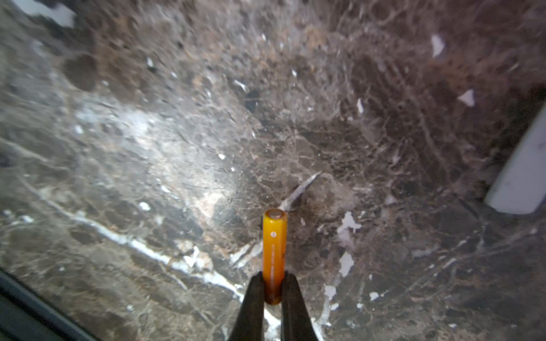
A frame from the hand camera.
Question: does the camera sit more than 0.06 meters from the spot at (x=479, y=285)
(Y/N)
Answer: Y

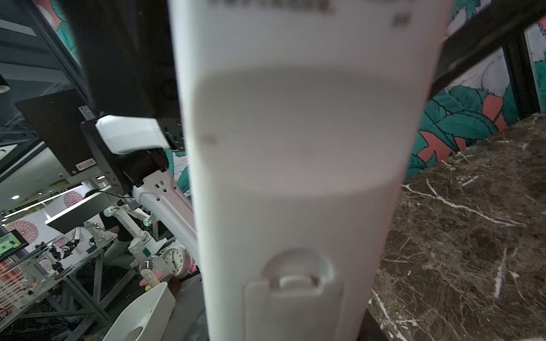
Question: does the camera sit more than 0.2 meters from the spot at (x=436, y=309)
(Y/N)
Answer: Y

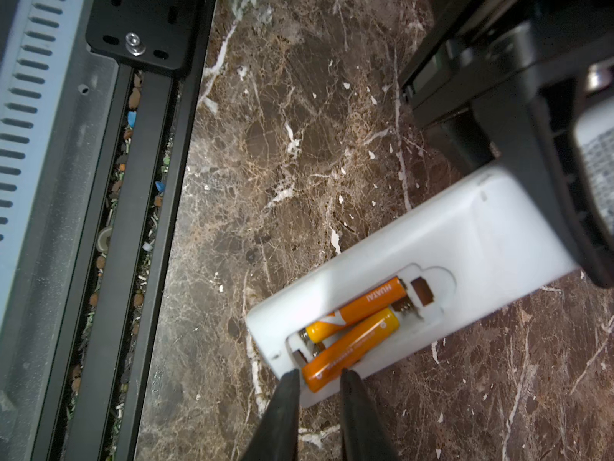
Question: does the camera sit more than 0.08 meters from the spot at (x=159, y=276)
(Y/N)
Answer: Y

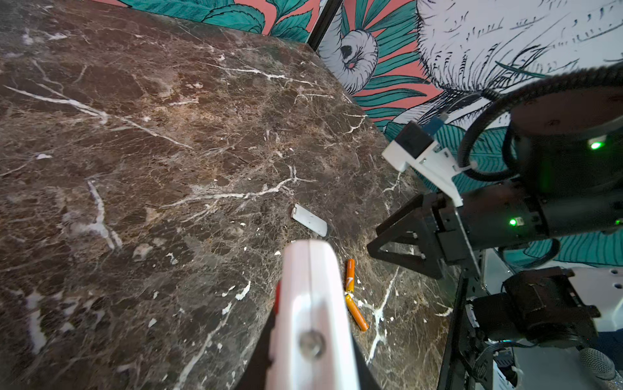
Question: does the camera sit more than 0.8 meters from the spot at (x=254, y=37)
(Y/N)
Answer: N

